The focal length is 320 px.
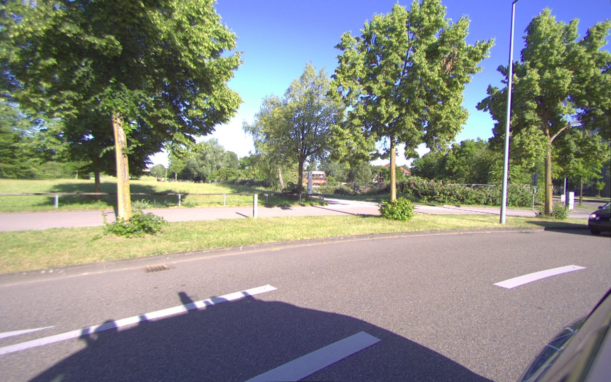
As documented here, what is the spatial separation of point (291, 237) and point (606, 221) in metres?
11.5

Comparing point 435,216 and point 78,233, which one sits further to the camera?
point 435,216

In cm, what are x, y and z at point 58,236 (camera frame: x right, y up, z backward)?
(-576, -111, -749)

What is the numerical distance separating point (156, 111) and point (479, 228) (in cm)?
1159

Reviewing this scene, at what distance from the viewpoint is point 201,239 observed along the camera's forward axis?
756cm

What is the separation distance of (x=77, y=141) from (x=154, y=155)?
10.3 feet

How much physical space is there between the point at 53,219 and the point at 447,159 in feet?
216

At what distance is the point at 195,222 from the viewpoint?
10.4 m

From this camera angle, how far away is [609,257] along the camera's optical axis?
7272mm

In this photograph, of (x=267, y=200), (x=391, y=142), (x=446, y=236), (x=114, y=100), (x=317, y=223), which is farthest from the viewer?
(x=267, y=200)

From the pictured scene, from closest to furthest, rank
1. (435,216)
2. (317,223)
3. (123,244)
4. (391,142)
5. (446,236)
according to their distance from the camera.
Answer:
(123,244), (446,236), (317,223), (391,142), (435,216)

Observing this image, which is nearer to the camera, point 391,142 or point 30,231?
point 30,231

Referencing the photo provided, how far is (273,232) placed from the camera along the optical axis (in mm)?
9007

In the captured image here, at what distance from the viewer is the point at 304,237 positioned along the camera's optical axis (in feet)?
27.2

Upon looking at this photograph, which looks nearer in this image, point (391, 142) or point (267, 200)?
point (391, 142)

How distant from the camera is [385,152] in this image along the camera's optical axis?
1489 centimetres

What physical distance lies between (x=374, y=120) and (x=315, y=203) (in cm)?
726

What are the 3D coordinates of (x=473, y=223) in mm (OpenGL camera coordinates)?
(6864, -1381, -12616)

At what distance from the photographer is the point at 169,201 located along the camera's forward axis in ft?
47.9

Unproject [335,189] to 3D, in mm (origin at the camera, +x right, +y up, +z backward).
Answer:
(3866, -209, -36152)

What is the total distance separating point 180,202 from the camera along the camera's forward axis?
49.2 ft

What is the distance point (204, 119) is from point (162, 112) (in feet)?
4.07

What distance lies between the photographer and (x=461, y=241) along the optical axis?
350 inches
